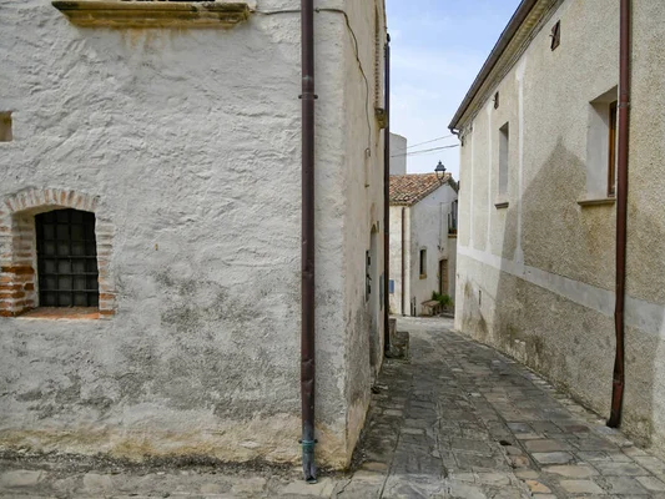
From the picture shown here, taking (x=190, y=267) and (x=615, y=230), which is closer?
(x=190, y=267)

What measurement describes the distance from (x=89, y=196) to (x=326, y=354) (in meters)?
2.28

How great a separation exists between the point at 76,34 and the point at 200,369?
2858 millimetres

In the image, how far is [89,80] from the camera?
13.0 ft

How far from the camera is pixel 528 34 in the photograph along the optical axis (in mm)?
7979

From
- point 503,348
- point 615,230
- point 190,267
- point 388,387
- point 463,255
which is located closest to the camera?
point 190,267

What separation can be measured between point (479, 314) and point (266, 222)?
371 inches

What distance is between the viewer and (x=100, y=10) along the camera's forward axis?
151 inches

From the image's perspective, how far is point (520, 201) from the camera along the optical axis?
8.38 m

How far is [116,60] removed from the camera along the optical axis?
13.0 feet

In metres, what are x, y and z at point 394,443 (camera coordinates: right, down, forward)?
(0.58, 1.79, 4.53)

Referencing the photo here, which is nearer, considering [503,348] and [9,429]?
[9,429]

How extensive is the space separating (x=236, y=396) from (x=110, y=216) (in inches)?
69.3

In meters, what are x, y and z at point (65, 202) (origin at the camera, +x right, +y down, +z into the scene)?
(-2.15, -0.38, 4.02)

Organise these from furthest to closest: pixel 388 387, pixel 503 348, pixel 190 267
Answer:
pixel 503 348 > pixel 388 387 > pixel 190 267

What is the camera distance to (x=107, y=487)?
3.79 meters

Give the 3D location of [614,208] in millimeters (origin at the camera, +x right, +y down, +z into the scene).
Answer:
(2935, -422, 5077)

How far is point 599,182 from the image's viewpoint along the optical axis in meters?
5.68

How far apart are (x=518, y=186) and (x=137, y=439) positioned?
7.12 metres

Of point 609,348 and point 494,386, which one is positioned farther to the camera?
point 494,386

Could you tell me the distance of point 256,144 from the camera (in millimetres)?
3889

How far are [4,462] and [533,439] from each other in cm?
465

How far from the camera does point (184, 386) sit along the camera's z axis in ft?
13.2
